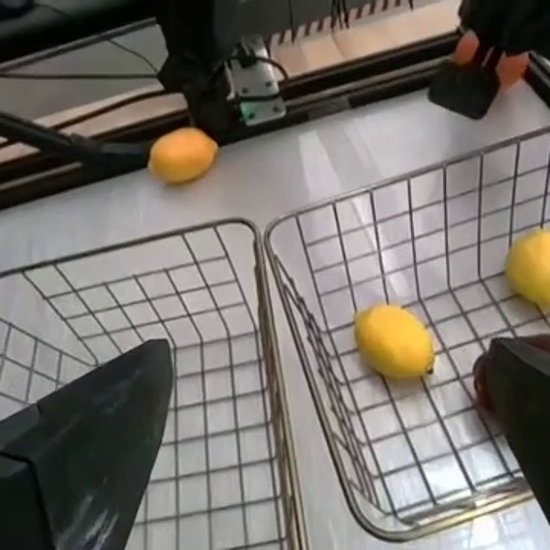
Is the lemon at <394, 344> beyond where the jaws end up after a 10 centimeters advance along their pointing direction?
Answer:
Yep.
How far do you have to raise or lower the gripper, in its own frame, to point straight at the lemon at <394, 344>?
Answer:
Down by 12.0 centimeters.
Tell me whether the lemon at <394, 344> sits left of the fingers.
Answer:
Nope.
